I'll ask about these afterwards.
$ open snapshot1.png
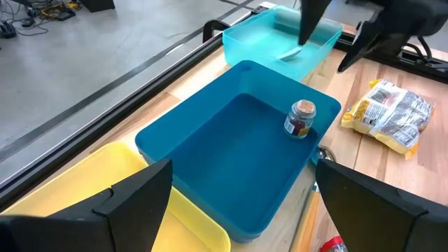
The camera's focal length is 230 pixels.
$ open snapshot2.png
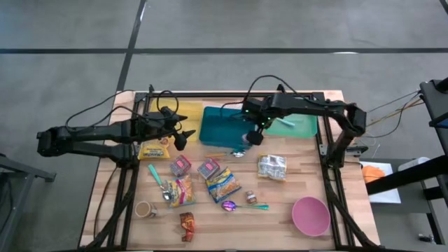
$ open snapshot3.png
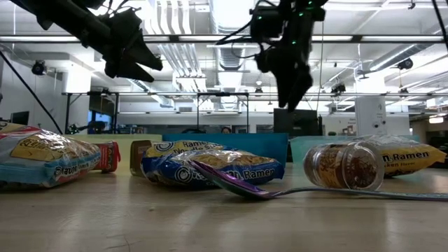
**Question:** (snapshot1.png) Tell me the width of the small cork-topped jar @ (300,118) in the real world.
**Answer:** The small cork-topped jar @ (300,118): about 39 mm.

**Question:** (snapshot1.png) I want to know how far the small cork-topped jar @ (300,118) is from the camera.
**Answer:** It's about 347 mm away.

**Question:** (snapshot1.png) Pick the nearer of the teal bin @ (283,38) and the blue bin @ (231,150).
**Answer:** The blue bin, I think.

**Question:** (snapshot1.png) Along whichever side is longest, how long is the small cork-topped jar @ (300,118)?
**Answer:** around 66 mm

